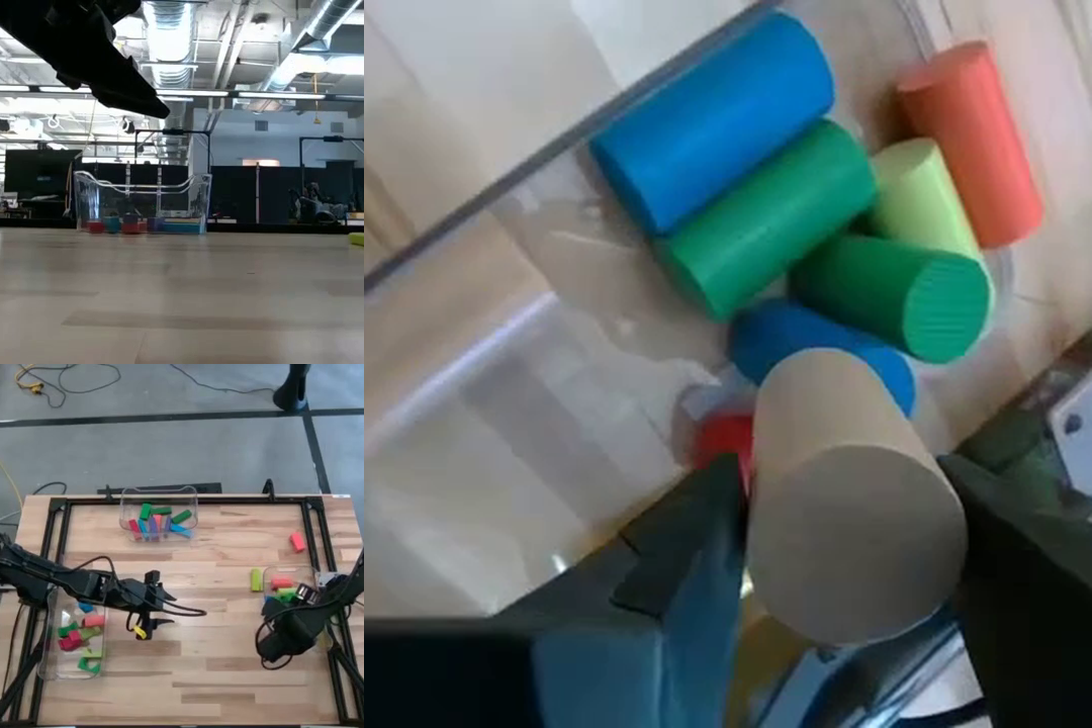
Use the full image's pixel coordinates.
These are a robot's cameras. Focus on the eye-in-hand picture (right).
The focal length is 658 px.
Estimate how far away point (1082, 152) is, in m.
0.267
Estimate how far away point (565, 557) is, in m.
0.216
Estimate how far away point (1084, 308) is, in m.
0.297
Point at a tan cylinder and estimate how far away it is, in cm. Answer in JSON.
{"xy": [854, 496], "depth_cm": 8.5}
